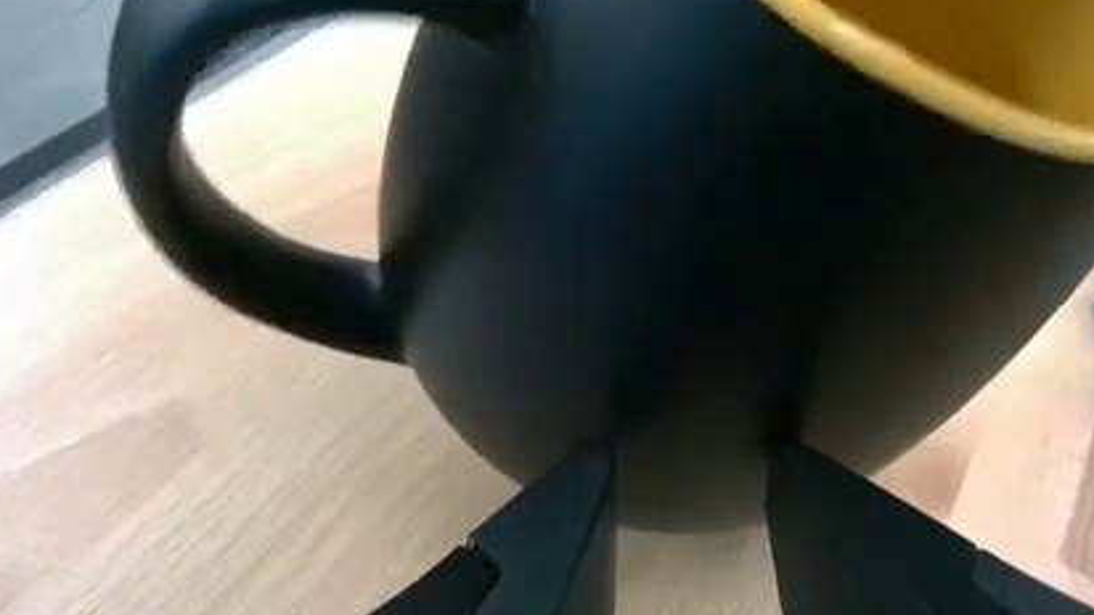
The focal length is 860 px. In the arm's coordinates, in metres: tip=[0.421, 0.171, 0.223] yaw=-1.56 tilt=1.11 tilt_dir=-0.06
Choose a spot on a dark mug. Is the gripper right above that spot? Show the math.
Dark mug: pixel (795, 115)
Going straight down, the gripper lands at: (695, 474)
Gap right in the picture ~ 0.001 m
Gap up in the picture ~ 0.010 m
Picture right, in the arm's axes = (cos(yaw), sin(yaw)) = (cos(-1.56), sin(-1.56)) = (0.011, -1.000)
Picture up, in the arm's axes = (-sin(yaw), cos(yaw)) = (1.000, 0.011)
Move = gap right * picture right + gap up * picture up = 0.001 * (0.011, -1.000) + 0.010 * (1.000, 0.011) = (0.010, -0.001) m
New position = tip + move = (0.421, 0.171) + (0.010, -0.001) = (0.431, 0.170) m
Length of the move = sqrt(0.010**2 + (-0.001)**2) = 0.010 m
Lined up (within 0.02 m)? 0.010 < 0.02, so yes
